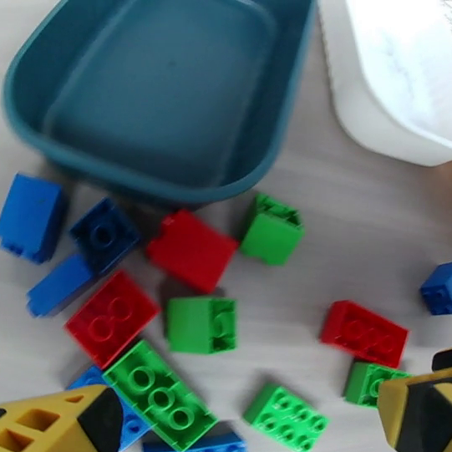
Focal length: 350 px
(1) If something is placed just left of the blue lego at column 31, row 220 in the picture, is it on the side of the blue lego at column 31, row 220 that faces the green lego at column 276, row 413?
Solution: no
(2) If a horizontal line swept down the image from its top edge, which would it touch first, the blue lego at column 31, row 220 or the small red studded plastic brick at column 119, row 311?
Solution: the blue lego
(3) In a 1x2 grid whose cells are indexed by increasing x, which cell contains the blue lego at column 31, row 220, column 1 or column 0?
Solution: column 0
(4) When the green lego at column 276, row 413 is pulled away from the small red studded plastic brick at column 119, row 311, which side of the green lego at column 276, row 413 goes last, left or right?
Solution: left
